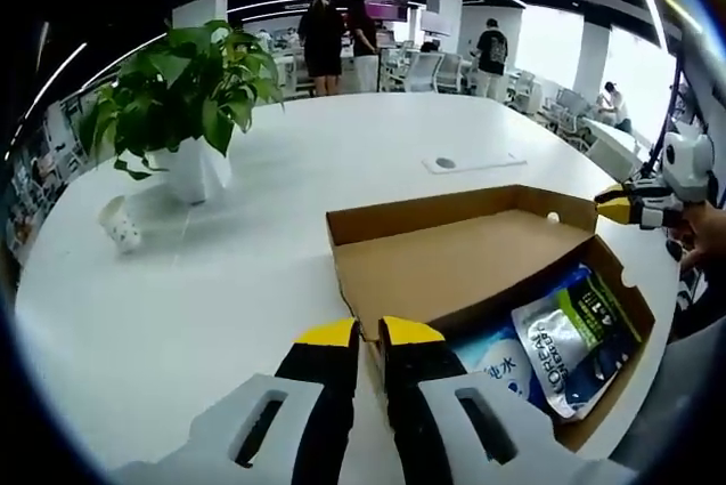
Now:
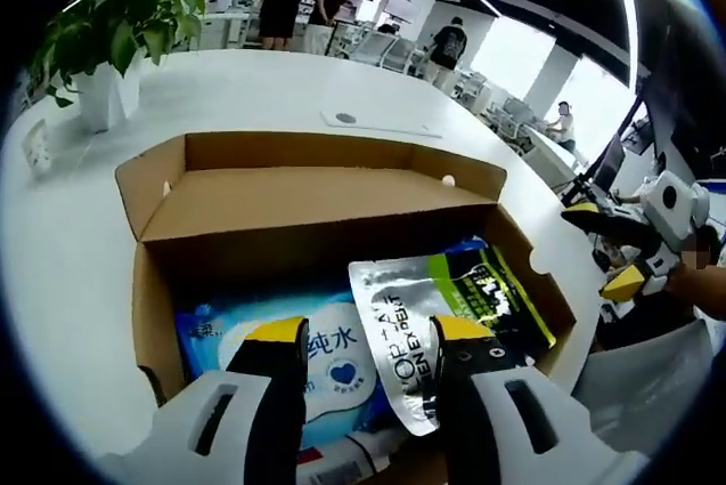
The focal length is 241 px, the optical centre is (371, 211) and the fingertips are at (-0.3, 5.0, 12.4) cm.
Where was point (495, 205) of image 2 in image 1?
[594, 237]
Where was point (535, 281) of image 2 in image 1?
[625, 293]
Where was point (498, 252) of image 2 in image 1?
[599, 275]
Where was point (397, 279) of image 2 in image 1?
[540, 314]
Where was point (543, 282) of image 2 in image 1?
[631, 293]
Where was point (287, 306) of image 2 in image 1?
[465, 352]
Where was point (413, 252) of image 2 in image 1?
[543, 290]
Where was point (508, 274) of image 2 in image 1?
[607, 292]
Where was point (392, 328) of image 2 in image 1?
[543, 350]
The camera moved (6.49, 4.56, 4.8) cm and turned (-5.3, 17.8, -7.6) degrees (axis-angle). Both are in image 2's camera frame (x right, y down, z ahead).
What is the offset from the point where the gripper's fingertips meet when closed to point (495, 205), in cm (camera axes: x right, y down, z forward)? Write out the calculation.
In image 1: (594, 237)
Lens distortion: too large to triangulate
Depth ≈ 22.3 cm
Right of the camera ≈ 12.7 cm
Down from the camera ≈ -0.6 cm
From the fingertips = (right, down, depth) - fingertips = (12.7, -0.6, 22.3) - (-0.3, 5.0, 12.4) = (13.0, -5.6, 9.9) cm
Is that point where the fingertips would close? no
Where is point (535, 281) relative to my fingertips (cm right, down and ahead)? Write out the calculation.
In image 1: (625, 293)
Lens distortion: too large to triangulate
Depth ≈ 18.5 cm
Right of the camera ≈ 15.7 cm
Down from the camera ≈ 6.6 cm
From the fingertips = (right, down, depth) - fingertips = (15.7, 6.6, 18.5) - (-0.3, 5.0, 12.4) = (16.0, 1.6, 6.1) cm
Is that point where the fingertips would close? no
